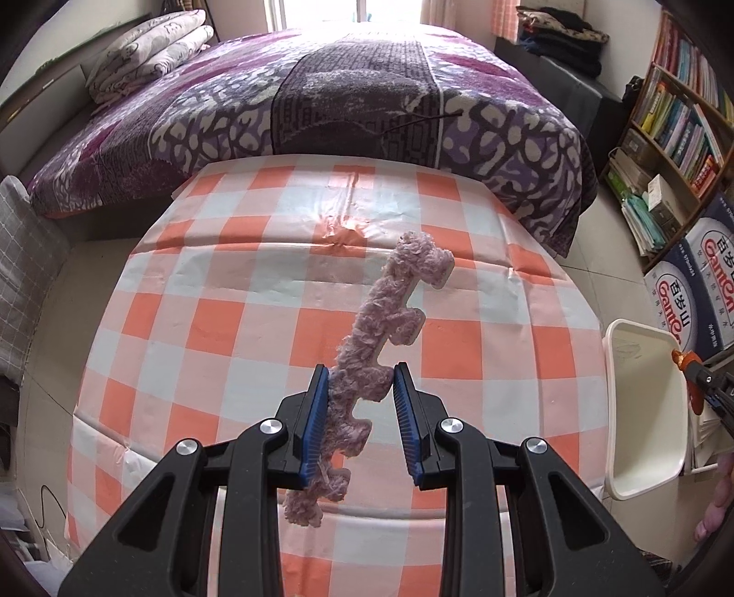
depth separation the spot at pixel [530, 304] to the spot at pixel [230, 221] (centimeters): 5
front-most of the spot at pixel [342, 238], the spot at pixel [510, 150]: spot at pixel [342, 238]
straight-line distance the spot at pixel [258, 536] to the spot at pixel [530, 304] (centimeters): 30
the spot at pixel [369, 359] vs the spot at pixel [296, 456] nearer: spot at pixel [296, 456]
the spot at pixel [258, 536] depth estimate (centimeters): 4
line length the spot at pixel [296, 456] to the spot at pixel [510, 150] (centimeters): 46
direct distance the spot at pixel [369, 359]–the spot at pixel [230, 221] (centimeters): 27
